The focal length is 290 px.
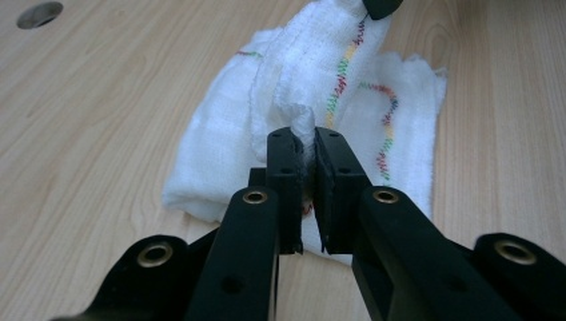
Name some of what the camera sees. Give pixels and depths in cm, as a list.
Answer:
- coloured stitching [342,67]: 12.2 cm

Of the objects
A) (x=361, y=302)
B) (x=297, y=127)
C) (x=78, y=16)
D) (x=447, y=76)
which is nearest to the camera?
(x=297, y=127)

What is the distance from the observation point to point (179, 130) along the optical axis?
0.206 metres

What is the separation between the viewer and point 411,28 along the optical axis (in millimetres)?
234

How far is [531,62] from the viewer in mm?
202

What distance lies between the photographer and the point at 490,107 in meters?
0.187

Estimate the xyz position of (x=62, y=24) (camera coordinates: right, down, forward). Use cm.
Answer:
(-22.8, -14.0, 29.7)

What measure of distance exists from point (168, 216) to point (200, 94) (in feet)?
0.320

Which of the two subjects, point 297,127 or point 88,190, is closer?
point 297,127

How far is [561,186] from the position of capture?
15.6cm

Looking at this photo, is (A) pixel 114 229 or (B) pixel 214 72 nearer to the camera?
(A) pixel 114 229

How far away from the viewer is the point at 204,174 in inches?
5.61

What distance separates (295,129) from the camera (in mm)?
104

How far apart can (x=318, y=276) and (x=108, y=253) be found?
0.392ft

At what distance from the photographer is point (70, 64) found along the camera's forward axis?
26.1 centimetres

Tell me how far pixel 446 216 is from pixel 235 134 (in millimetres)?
119

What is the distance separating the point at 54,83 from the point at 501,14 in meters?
0.378

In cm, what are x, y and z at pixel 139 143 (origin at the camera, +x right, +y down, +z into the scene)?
(-10.2, -1.2, 20.4)
